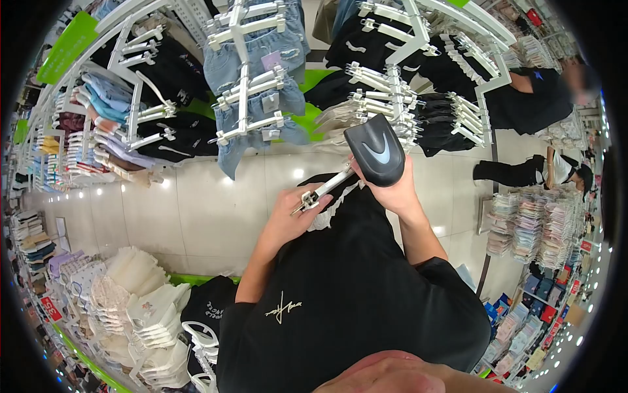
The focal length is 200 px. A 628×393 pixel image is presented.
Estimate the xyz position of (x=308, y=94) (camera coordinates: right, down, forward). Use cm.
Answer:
(-0.7, -41.0, 74.0)

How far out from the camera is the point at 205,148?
2.964ft

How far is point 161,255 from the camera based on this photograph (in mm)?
1478

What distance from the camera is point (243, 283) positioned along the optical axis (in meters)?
0.418

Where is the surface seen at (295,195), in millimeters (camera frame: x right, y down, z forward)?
(-26, -2, 351)

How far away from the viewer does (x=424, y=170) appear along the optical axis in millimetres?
1492

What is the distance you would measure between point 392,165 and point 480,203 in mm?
2346

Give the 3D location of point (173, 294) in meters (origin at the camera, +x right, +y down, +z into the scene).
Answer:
(-0.827, 0.590, 0.896)

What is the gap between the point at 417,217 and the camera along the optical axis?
1.037 feet

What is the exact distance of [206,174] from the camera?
146.9cm

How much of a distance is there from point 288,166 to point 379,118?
4.615 ft

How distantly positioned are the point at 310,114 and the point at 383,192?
111.5 centimetres

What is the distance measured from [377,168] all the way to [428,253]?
238 millimetres

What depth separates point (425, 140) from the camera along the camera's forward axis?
2.688ft

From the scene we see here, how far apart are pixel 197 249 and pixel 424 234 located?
5.482 feet

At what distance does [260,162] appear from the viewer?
149.7cm

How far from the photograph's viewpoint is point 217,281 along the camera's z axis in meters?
1.097

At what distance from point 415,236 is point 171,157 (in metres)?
0.950
